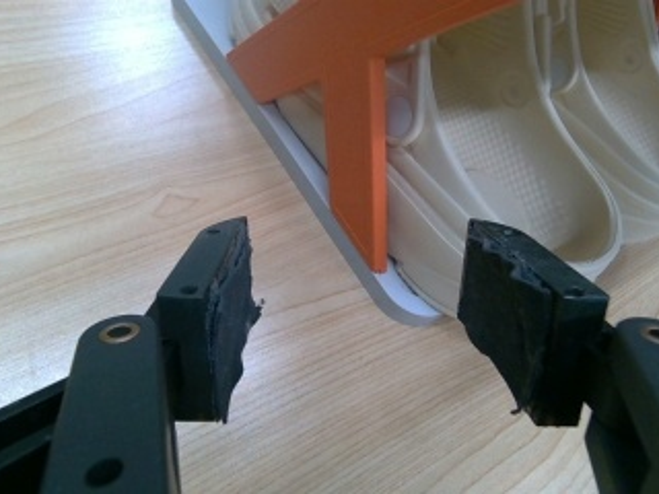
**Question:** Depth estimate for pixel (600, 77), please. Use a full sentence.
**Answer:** Seen from the camera, pixel (600, 77) lies at a depth of 27.6 cm.

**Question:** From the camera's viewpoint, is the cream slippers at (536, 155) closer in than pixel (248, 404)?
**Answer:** no

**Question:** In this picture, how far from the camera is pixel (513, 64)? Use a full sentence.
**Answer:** The z-distance from the camera to pixel (513, 64) is 21.4 cm.

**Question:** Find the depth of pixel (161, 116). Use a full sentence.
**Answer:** Pixel (161, 116) lies at roughly 22.5 cm from the camera.

